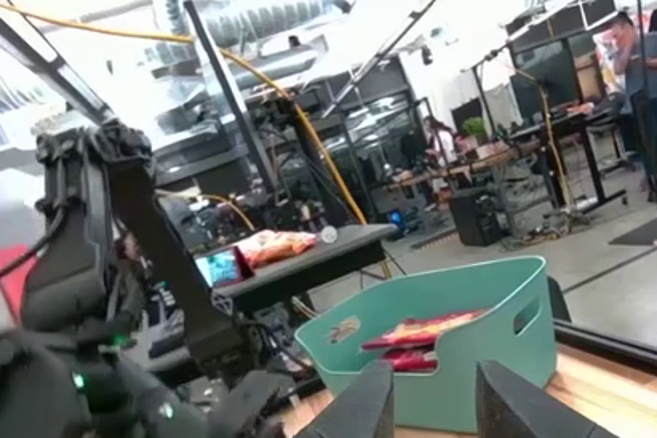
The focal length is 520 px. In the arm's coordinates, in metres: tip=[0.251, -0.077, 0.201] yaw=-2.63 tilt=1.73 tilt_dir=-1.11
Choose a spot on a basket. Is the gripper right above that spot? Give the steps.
Basket: at (457, 346)
Where the gripper would land: below the picture
Offset right in the picture ≈ 0.012 m
Offset up in the picture ≈ 0.337 m
Picture right, in the arm's axes = (cos(yaw), sin(yaw)) = (cos(-2.63), sin(-2.63)) = (-0.872, -0.490)
Picture up, in the arm's axes = (-sin(yaw), cos(yaw)) = (0.490, -0.872)
Move = offset right × picture right + offset up × picture up = 0.012 × (-0.872, -0.490) + 0.337 × (0.490, -0.872) = (0.155, -0.300) m
Target = tip + move = (0.251, -0.077) + (0.155, -0.300) = (0.406, -0.377) m
Distance to move = √(0.155² + (-0.300)²) = 0.338 m
Lined up (within 0.02 m)? 0.338 ≥ 0.02, so no
